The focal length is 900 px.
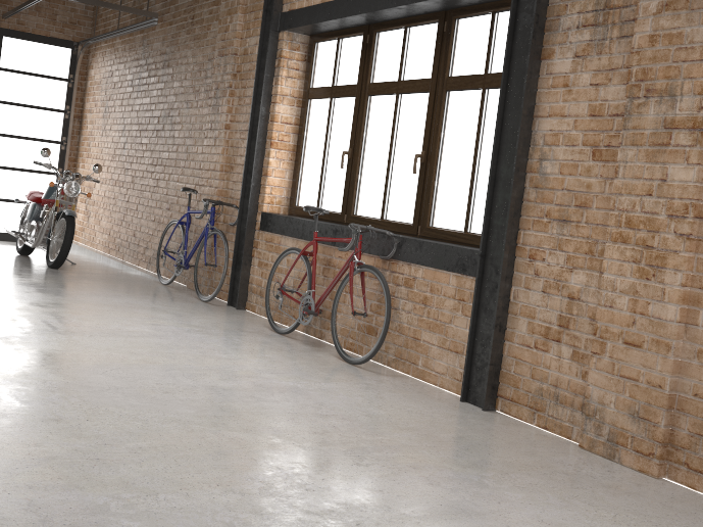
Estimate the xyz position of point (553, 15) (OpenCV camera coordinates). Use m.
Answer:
(1.16, -1.43, 5.23)

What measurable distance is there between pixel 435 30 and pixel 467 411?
2860 mm

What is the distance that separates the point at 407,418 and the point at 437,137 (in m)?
2.33

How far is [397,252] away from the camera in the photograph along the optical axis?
6.35m

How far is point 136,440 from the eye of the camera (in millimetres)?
3855

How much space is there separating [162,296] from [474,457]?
4.75 metres

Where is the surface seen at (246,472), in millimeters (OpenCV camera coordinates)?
(-422, 834, 3648)

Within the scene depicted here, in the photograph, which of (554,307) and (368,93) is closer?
(554,307)

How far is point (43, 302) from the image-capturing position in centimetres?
715

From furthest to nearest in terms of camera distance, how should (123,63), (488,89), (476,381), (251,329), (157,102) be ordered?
(123,63), (157,102), (251,329), (488,89), (476,381)

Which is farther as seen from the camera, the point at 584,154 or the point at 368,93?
the point at 368,93

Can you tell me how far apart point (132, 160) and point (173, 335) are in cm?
532

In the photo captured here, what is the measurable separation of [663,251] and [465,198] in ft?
6.36

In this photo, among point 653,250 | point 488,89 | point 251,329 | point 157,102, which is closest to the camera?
point 653,250

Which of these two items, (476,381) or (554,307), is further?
(476,381)

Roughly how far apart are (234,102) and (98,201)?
4.33 meters

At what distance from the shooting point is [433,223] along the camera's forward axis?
6.49 m

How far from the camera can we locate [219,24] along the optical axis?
911cm

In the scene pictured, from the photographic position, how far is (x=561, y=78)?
515 cm

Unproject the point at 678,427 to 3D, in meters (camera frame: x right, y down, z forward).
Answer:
(1.53, 0.76, 4.40)

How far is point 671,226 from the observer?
4428 millimetres

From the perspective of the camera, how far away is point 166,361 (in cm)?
557

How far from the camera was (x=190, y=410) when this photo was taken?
4.48m
